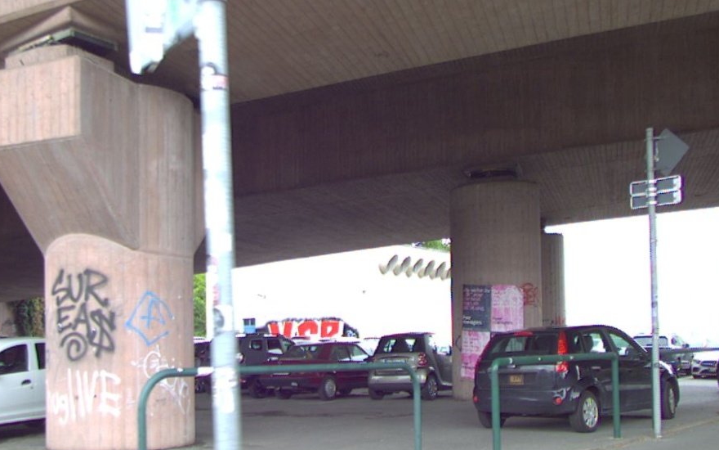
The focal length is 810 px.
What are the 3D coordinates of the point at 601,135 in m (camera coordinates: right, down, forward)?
(4.95, -1.73, 18.24)

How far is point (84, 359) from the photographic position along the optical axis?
9.57 m

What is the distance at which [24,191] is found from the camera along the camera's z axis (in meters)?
9.57

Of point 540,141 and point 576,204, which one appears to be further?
point 576,204

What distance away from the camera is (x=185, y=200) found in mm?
10505

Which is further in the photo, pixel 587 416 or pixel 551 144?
pixel 551 144

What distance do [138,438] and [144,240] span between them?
2368mm

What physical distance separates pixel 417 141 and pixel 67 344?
11175 mm

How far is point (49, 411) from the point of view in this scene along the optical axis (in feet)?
32.3

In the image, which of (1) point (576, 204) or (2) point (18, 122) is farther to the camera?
(1) point (576, 204)

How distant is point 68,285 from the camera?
9.81 m

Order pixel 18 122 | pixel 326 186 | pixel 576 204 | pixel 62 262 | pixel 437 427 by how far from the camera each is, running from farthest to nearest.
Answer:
pixel 576 204, pixel 326 186, pixel 437 427, pixel 62 262, pixel 18 122

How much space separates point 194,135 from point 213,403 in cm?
894

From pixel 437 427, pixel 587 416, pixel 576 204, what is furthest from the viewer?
pixel 576 204

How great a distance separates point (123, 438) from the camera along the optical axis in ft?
31.1

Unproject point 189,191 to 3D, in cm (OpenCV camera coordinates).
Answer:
(-225, -44, 1068)

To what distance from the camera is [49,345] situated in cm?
997

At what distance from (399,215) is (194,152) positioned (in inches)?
546

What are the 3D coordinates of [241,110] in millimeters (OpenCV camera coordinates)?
(-375, -344, 2576)

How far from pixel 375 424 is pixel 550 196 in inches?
483

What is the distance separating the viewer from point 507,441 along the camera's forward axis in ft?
32.9

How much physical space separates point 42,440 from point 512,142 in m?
11.9

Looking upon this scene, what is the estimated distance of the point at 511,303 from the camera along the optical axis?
18.3 m
